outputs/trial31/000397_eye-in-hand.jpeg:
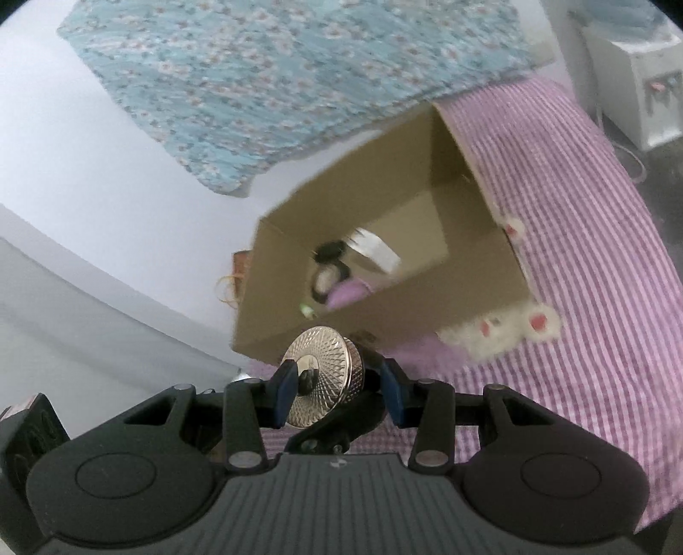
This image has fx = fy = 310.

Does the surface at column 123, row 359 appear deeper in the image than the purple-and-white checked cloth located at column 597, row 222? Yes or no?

yes

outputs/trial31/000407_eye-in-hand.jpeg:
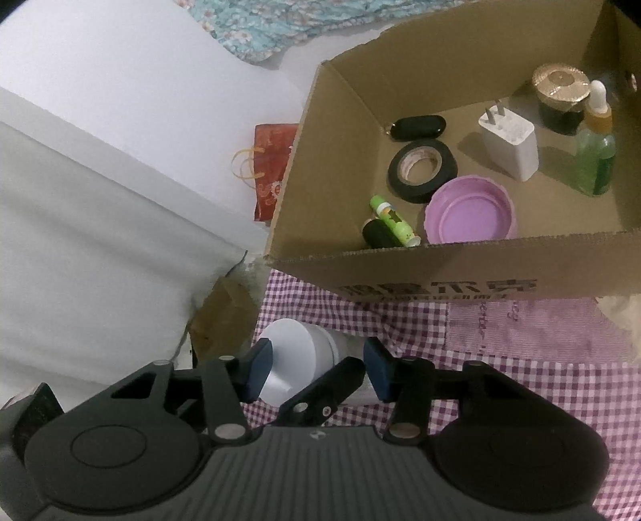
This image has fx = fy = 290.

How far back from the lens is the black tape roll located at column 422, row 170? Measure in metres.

around 0.255 metres

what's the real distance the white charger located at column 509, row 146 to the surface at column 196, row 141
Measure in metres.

around 0.790 metres

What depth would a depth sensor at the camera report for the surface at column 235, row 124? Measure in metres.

around 0.820 metres

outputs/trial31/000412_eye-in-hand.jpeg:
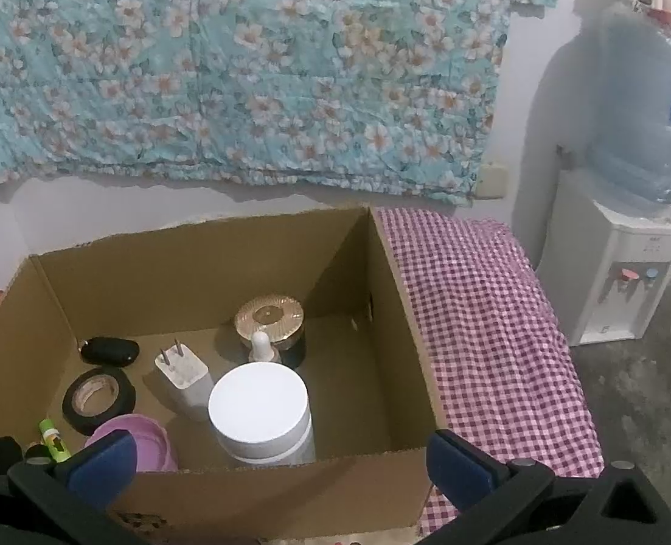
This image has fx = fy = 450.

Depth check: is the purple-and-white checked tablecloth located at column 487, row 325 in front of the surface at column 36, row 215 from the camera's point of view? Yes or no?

yes

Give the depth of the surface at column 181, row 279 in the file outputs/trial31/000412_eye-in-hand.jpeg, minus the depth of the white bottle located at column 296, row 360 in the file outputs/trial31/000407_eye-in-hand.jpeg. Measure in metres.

0.239 metres

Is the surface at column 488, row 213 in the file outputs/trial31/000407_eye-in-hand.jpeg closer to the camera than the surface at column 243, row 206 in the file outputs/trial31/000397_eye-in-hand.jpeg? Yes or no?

yes

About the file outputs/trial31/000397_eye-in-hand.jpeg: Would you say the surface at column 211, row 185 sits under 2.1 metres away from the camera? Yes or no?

yes

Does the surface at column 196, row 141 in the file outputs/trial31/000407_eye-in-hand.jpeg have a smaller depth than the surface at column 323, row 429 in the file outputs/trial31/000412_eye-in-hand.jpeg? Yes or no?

no

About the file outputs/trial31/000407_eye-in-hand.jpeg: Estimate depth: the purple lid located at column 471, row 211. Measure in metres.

around 0.213 metres

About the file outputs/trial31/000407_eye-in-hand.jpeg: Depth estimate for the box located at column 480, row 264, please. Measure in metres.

around 0.125 metres

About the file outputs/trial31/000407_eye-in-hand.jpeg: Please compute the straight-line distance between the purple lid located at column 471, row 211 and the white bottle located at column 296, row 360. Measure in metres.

around 0.177 metres

